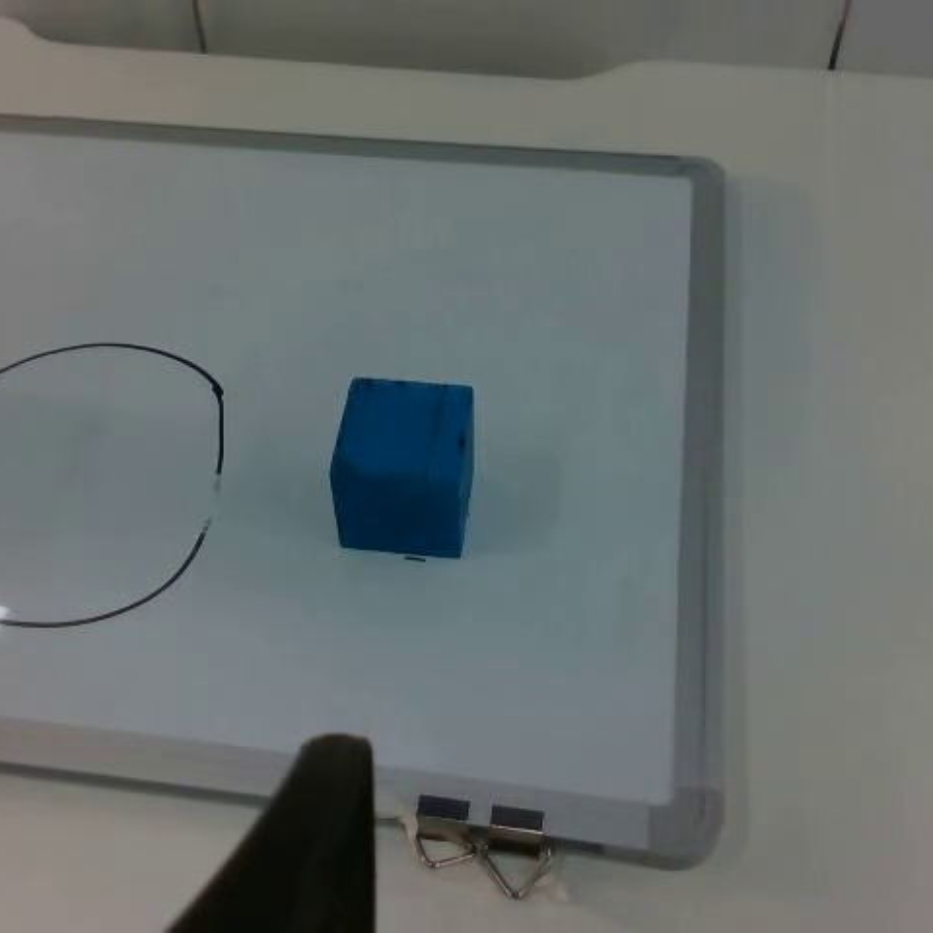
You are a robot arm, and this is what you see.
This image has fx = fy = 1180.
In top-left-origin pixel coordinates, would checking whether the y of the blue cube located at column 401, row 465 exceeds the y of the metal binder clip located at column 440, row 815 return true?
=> no
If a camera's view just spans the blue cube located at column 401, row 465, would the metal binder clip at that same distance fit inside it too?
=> yes
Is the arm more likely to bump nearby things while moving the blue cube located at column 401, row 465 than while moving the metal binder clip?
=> yes
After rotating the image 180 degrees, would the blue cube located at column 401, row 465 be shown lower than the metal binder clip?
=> yes
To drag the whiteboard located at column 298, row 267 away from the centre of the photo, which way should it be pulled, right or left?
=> left
